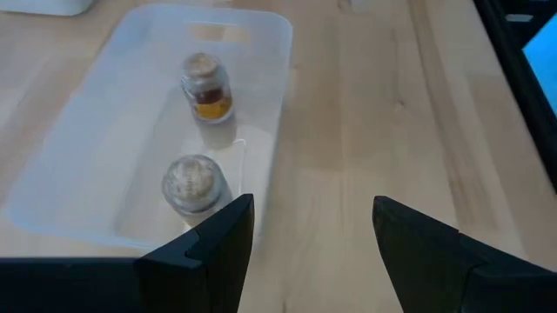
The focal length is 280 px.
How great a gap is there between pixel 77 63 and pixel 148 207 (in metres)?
0.208

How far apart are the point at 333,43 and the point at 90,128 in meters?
0.278

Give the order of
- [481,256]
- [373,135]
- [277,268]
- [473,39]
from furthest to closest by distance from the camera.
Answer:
[473,39]
[373,135]
[277,268]
[481,256]

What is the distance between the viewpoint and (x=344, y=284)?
20.6 centimetres

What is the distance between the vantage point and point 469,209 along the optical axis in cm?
23.5

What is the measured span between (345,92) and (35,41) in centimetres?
36.9

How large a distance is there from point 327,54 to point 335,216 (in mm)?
194

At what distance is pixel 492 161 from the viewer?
25.8 cm

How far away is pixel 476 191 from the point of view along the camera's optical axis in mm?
243

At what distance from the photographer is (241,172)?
25.0 cm

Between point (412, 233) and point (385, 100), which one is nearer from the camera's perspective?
point (412, 233)

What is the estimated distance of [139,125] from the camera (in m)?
0.274

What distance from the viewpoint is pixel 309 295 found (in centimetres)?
20.2

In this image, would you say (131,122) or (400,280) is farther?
(131,122)

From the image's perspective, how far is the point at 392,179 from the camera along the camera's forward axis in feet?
0.813

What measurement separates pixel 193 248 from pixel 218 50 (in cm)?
24.4

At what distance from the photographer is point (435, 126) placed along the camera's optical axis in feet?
0.907

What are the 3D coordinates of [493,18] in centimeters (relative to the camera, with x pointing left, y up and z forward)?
(-27.2, 18.0, 35.6)

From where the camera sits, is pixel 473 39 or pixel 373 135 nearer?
pixel 373 135

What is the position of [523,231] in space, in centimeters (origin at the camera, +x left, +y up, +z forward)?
(-19.7, -5.9, 22.6)

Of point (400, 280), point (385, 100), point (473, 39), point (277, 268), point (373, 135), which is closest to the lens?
point (400, 280)

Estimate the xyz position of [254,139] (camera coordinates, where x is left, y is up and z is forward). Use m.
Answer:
(0.025, 0.019, 0.266)

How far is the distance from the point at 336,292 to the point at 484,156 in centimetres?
18.9
